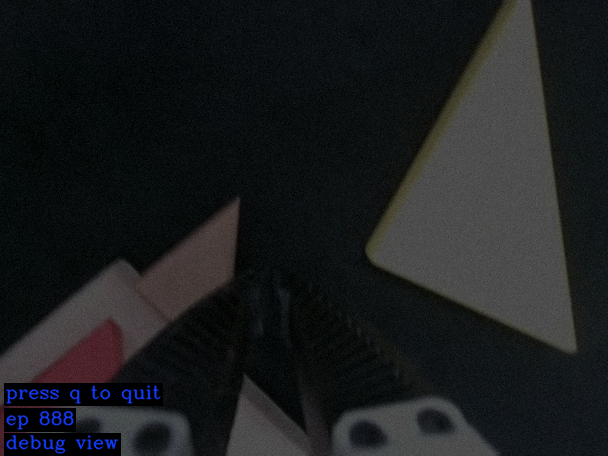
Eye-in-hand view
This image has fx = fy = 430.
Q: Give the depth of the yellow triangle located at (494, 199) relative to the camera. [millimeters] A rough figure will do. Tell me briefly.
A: Somewhere near 131 mm.
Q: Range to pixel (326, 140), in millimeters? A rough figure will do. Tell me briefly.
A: 124 mm or so.
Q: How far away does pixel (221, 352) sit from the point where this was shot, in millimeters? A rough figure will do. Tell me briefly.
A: Pixel (221, 352) sits about 96 mm away.
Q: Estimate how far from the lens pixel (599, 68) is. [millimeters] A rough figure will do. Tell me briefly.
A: Estimated at 121 mm.
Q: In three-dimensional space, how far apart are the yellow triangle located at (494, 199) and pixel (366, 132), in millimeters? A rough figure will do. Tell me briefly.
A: It's about 45 mm.
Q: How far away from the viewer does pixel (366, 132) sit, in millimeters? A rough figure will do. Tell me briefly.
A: Approximately 124 mm.
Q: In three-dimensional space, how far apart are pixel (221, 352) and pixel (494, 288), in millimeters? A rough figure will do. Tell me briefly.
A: Roughly 91 mm.
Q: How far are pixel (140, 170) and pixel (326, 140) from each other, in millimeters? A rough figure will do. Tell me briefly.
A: That's roughly 54 mm.
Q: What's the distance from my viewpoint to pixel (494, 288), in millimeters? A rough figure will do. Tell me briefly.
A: The depth is 139 mm.
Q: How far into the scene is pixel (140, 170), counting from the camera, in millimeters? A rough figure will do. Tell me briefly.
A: 123 mm, roughly.
